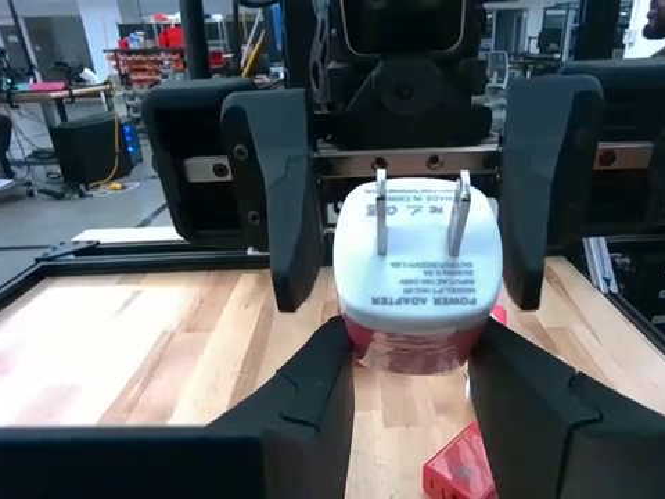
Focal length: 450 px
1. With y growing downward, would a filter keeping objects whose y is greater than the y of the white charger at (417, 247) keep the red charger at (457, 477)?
yes
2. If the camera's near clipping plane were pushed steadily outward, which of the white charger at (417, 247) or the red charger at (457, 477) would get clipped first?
the white charger
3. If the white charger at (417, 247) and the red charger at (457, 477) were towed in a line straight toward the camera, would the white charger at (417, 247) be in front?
yes
